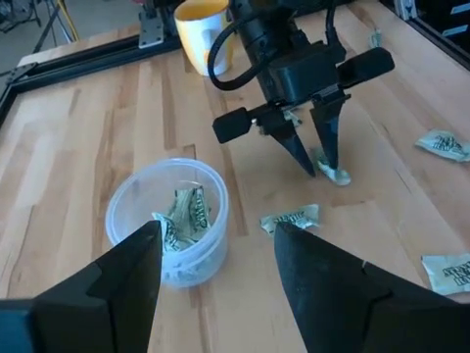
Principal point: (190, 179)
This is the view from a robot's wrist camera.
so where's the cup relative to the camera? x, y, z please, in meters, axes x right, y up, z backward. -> (0.016, 0.222, -0.447)
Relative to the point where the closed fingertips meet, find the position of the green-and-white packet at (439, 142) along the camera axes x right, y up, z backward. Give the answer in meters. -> (0.254, 0.058, -0.224)
